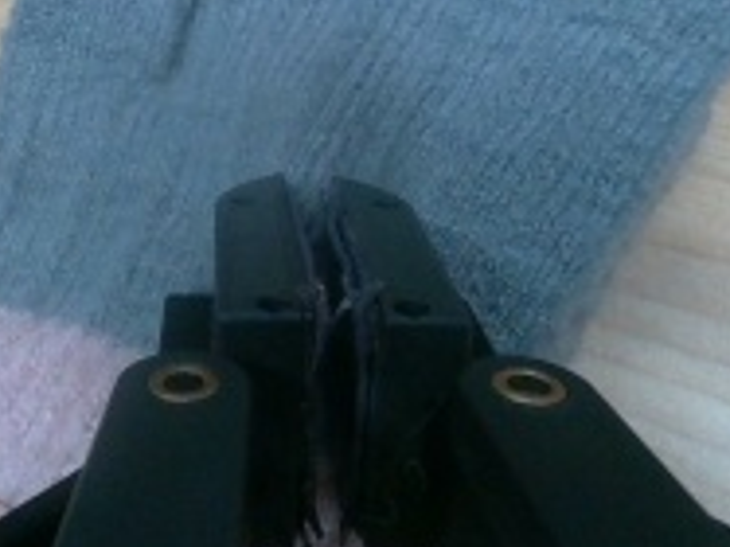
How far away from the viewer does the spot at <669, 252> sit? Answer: roughly 0.167 m
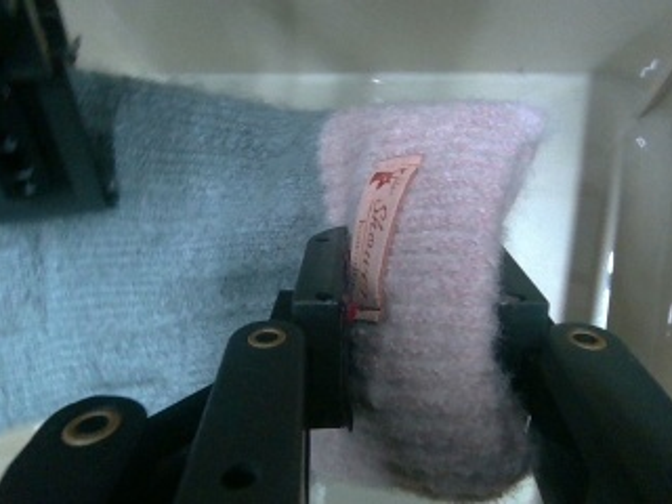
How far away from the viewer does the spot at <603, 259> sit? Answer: roughly 0.137 m
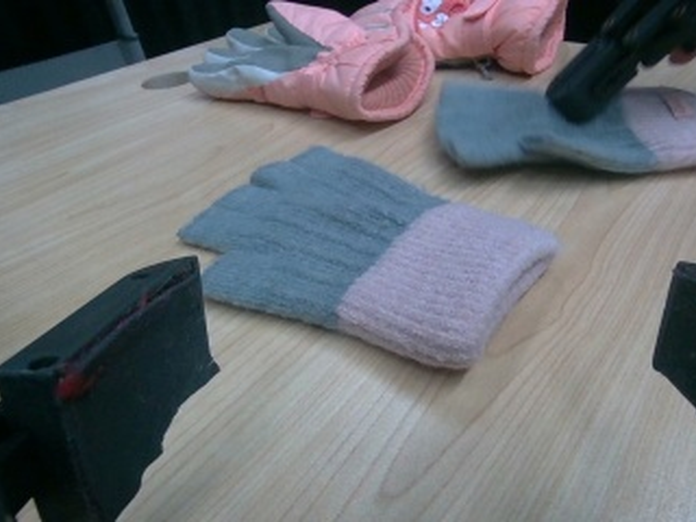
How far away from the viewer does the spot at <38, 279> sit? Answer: roughly 0.223 m
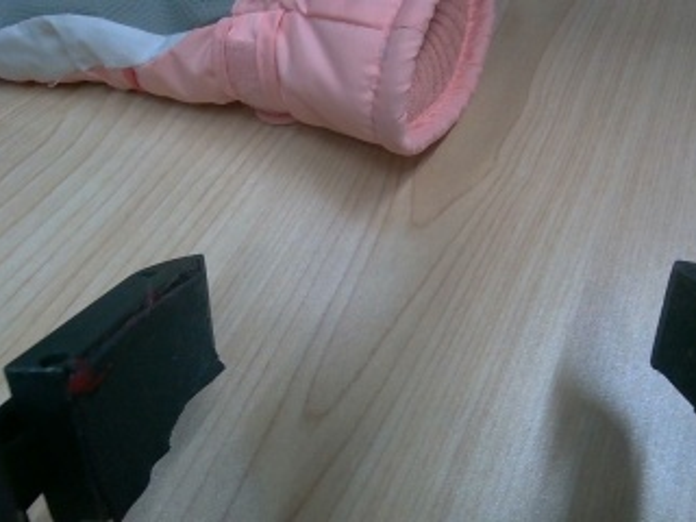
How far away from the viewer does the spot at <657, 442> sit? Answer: roughly 0.096 m
